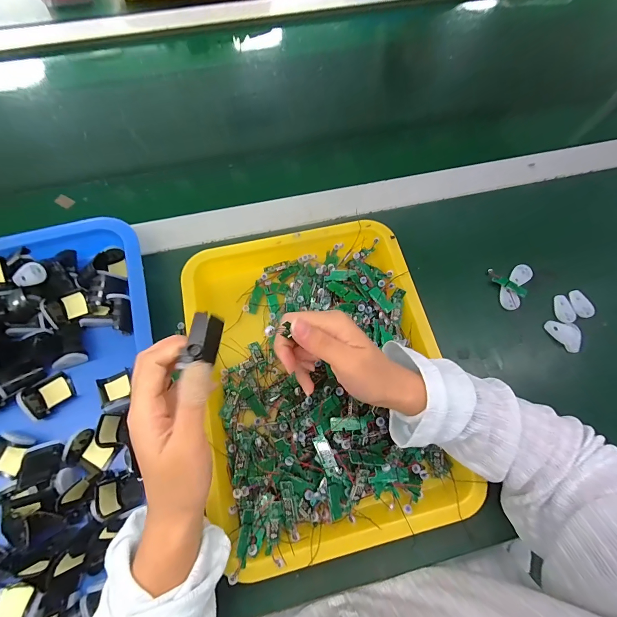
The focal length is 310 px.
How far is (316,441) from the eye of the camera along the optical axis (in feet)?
0.97

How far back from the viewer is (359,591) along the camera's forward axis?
0.30m

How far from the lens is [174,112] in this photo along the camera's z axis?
1.663 feet

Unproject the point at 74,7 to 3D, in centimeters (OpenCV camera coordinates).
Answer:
(-44.6, -57.4, 59.9)

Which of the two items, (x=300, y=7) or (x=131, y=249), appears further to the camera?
(x=300, y=7)

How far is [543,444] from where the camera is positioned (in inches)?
10.19

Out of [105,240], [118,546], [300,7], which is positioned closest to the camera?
[118,546]

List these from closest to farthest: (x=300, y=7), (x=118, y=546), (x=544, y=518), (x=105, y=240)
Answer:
(x=118, y=546), (x=544, y=518), (x=105, y=240), (x=300, y=7)

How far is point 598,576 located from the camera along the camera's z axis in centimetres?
20.9

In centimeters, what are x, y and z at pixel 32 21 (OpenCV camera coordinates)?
(-53.7, -55.8, 61.2)

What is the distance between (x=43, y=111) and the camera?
51.6 centimetres

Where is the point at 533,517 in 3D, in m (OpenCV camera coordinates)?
(0.199, 0.185, 0.278)

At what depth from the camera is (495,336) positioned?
1.260 ft

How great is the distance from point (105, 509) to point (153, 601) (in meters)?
0.12

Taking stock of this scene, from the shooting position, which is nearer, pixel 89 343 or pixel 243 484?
pixel 243 484

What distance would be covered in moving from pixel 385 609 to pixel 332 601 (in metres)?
0.05

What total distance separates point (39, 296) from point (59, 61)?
0.62m

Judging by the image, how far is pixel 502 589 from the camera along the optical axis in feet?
0.80

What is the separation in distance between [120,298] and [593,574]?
466mm

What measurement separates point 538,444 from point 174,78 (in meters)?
0.71

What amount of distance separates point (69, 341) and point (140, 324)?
0.09 m

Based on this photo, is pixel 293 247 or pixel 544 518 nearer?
pixel 544 518

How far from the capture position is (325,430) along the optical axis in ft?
0.99
